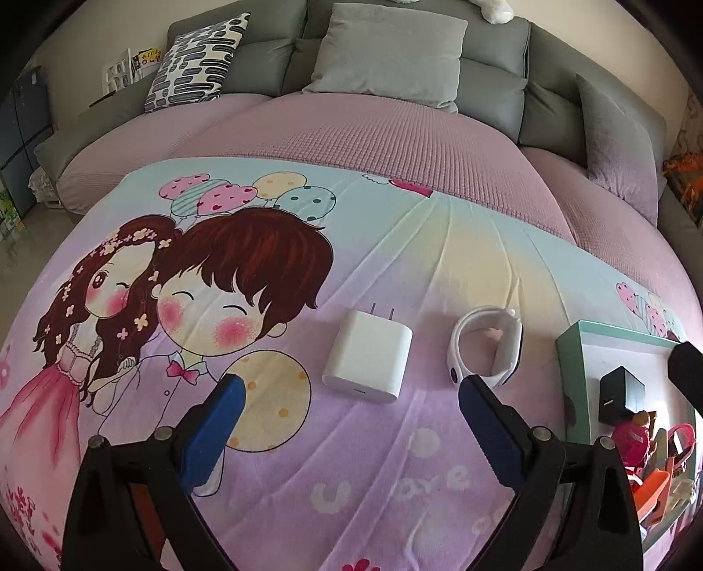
Query: Which is at less depth: the cartoon-printed cloth at (x=395, y=245) or the white smartwatch at (x=485, y=346)?
A. the white smartwatch
B. the cartoon-printed cloth
Result: A. the white smartwatch
Query: Can you measure the white smartwatch at (x=485, y=346) to the cartoon-printed cloth at (x=395, y=245)?
A. 108 mm
B. 53 mm
Result: A. 108 mm
Query: Can you tell how far the sofa at (x=377, y=131) is from the camera?
A. 230 mm
B. 390 mm
C. 663 mm
Result: B. 390 mm
Query: Camera distance of the point at (x=528, y=224)?
A. 501 mm
B. 275 mm
Result: B. 275 mm
Query: How far does the point at (x=293, y=382) lie from the point of view of this shot?
A. 155 mm
B. 92 mm
Result: A. 155 mm
Query: I want to know how far the point at (x=407, y=312) is from the camera.
A. 348 mm
B. 184 mm
Result: B. 184 mm
